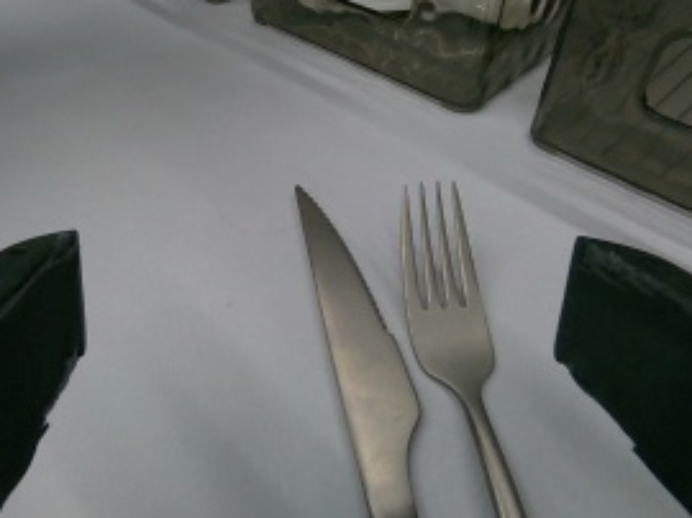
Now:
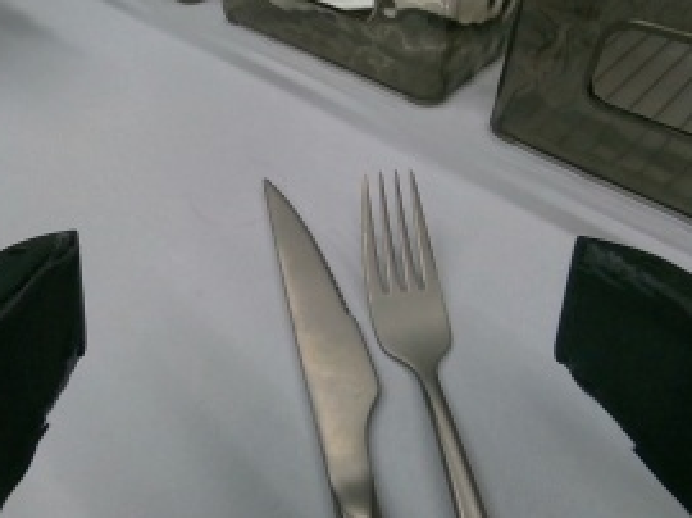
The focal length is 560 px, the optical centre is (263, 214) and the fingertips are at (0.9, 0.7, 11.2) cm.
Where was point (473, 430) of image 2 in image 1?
[522, 460]
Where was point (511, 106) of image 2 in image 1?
[553, 114]
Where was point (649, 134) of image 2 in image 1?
out of view
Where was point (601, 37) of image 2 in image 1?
[657, 44]
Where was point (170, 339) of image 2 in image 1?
[196, 351]
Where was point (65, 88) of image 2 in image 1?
[88, 89]
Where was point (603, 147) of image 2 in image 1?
[652, 160]
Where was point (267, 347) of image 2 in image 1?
[300, 363]
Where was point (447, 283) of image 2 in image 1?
[488, 300]
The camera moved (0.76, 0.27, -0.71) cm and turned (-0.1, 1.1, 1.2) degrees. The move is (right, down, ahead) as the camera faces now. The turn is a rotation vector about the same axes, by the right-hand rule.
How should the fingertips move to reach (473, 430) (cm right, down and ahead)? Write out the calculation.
Match in image 1: (522, 460)
Lens distortion: small
Corrected for the turn = (522, 460) rotated by (0.1, -1.1, -1.2) degrees = (514, 451)
Shift in x = 514 − 473 = 41 px
Pixels from centre = 514 − 263 = 251 px
Depth = (focal length × move right − pixels from centre × move ahead) / shift = (560 × 0.76 − 251 × (-0.71)) / 41 = (425.6 − (-178.21)) / 41 = 603.81 / 41 = 14.7 cm
Right of the camera = (x − centre x) × depth / focal length = (473 − 263) × 14.7 / 560 = 5.5 cm
Down from the camera = (y − centre y) × depth / focal length = (430 − 214) × 14.7 / 560 = 5.7 cm
Offset = (right, down, depth) − fingertips = (5.5, 5.7, 14.7) − (0.9, 0.7, 11.2) = (4.6, 5.0, 3.5) cm
Between the fingers? no
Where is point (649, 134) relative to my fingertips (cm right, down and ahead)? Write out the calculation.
Match in image 1: out of view, so can't triangulate
Depth by eye ≈ 18.7 cm
Right of the camera = (x − centre x) × depth / focal length = (649 − 263) × 18.7 / 560 = 12.9 cm
Down from the camera = (y − centre y) × depth / focal length = (134 − 214) × 18.7 / 560 = -2.7 cm
Offset = (right, down, depth) − fingertips = (12.9, -2.7, 18.7) − (0.9, 0.7, 11.2) = (12.0, -3.4, 7.5) cm
Between the fingers? no
